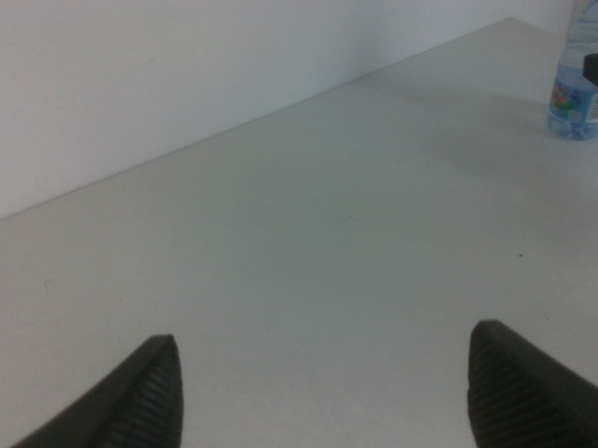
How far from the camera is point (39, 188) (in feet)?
1.964

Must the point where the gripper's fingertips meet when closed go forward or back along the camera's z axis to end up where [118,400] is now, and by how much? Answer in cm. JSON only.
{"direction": "back", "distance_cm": 3.0}

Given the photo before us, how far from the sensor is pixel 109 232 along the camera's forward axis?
55.7 centimetres

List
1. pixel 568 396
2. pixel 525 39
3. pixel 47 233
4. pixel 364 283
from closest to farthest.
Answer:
pixel 568 396 < pixel 364 283 < pixel 47 233 < pixel 525 39

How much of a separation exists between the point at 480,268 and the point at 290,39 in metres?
0.352

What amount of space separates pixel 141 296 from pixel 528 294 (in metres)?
0.319

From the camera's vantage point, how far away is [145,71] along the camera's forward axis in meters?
0.587

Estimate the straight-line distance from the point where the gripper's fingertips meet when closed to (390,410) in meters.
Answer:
0.283

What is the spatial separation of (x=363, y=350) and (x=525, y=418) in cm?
33.5

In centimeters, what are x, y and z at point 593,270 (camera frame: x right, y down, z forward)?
(23.9, 3.8, 45.6)

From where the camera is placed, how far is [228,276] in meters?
0.495

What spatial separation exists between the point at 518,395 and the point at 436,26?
0.757 m

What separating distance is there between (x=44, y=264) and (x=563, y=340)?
44.6 centimetres

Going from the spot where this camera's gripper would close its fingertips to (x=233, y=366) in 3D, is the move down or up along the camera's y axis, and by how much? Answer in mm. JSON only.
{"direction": "down", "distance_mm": 75}

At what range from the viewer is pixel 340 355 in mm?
419

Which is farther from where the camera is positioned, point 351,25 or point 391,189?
point 351,25

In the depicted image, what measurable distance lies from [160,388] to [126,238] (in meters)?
0.466

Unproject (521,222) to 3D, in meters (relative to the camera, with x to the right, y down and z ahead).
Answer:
(0.201, -0.002, 0.508)

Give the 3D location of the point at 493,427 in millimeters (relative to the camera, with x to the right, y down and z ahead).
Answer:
(36, 38, 105)

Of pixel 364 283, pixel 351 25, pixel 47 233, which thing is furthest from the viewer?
pixel 351 25

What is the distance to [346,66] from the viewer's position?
2.375 feet

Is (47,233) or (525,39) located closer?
(47,233)

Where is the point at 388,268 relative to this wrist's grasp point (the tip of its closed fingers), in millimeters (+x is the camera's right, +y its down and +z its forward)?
(70, 7, 365)

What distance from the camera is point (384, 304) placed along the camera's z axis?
45.3 centimetres

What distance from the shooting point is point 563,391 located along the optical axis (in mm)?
86

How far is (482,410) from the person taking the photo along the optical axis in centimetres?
11.0

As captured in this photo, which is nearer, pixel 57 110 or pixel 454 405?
pixel 454 405
